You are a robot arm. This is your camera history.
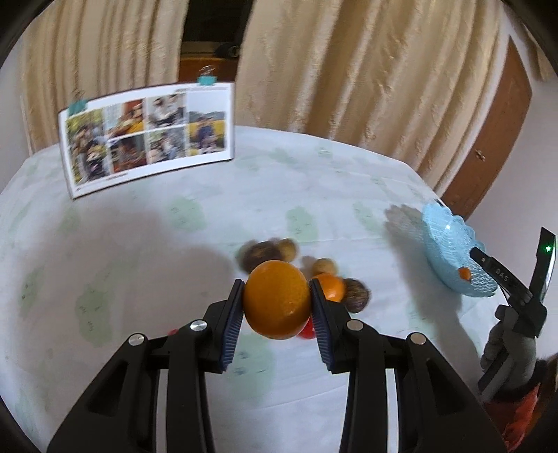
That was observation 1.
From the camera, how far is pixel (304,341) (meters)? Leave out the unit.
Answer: 0.181
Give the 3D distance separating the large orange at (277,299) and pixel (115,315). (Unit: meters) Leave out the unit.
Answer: 0.168
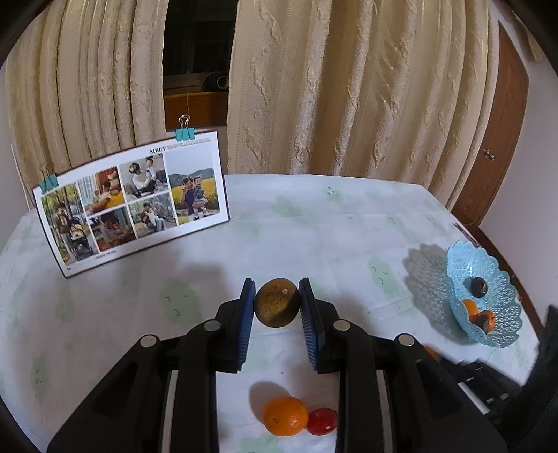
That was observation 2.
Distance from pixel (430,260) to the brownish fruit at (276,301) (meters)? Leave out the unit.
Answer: 0.352
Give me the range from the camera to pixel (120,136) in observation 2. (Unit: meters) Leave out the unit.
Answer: 0.400
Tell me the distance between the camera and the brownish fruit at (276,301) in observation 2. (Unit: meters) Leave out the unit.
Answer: 0.104
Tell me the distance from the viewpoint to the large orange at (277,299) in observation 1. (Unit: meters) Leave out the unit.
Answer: 0.097
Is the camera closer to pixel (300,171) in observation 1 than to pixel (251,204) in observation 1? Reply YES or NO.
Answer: NO
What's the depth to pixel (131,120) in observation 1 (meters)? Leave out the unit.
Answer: 0.231
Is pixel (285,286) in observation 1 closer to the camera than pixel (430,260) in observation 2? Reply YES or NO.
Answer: YES
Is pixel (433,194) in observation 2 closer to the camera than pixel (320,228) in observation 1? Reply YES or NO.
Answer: NO
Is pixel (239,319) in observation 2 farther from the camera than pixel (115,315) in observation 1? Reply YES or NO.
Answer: NO
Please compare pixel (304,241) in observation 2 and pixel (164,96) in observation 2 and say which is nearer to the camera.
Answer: pixel (304,241) in observation 2
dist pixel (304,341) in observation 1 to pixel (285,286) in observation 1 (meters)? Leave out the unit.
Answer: 0.114
